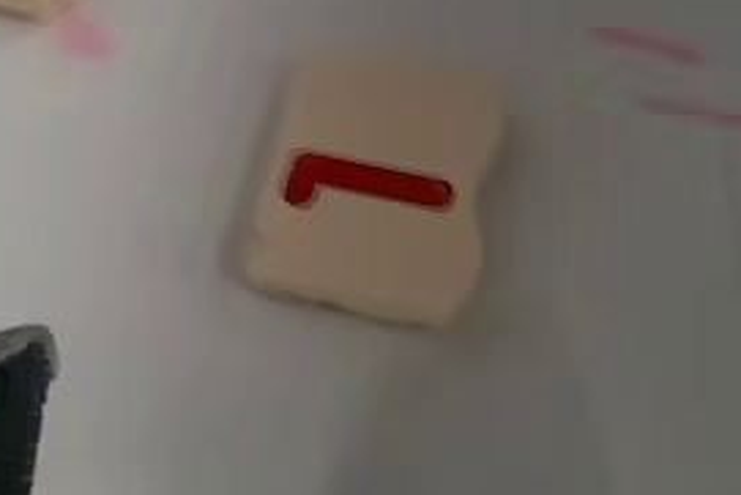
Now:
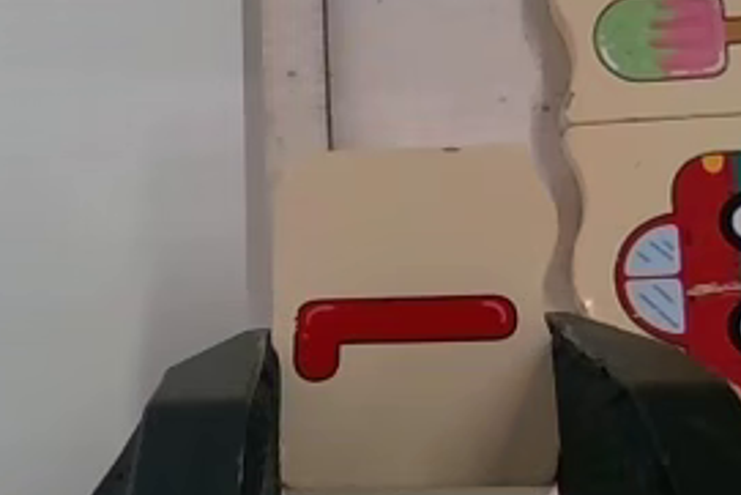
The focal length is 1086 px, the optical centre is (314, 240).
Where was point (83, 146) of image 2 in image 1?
out of view
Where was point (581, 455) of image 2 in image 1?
on the gripper
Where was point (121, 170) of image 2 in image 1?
out of view
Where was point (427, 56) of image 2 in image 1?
out of view
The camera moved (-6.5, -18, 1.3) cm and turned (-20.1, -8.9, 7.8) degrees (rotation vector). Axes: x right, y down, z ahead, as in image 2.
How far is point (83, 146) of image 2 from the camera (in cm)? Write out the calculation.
Match in image 1: out of view, so can't triangulate
Estimated depth ≈ 14.5 cm
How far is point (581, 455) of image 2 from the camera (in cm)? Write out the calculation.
Match in image 1: it moves with the camera, so can't triangulate
Estimated depth ≈ 9.2 cm
